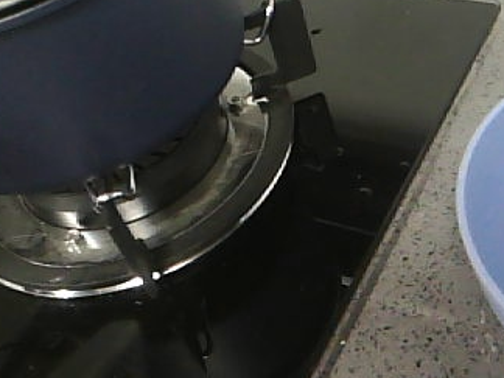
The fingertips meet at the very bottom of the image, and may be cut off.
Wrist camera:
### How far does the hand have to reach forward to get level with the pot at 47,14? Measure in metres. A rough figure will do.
0.16

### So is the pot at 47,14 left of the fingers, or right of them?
left

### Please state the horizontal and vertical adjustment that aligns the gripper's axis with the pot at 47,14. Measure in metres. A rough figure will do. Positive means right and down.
(-0.10, -0.03)

